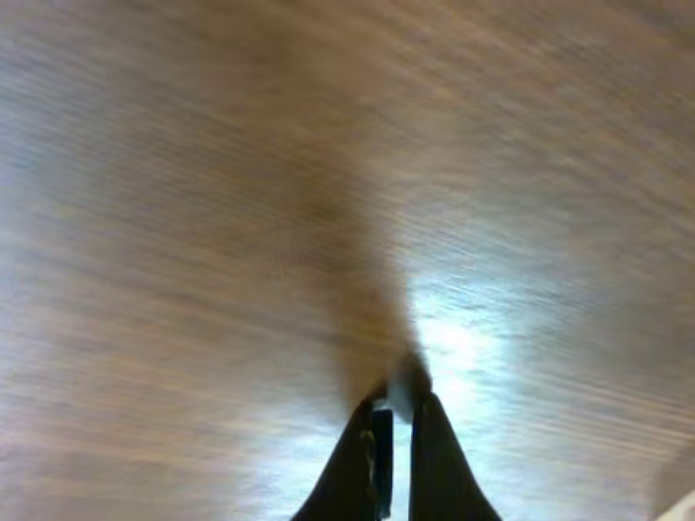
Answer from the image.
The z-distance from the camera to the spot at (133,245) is 0.07 meters.
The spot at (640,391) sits 0.10 meters from the camera.
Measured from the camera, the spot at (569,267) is 0.08 meters away.
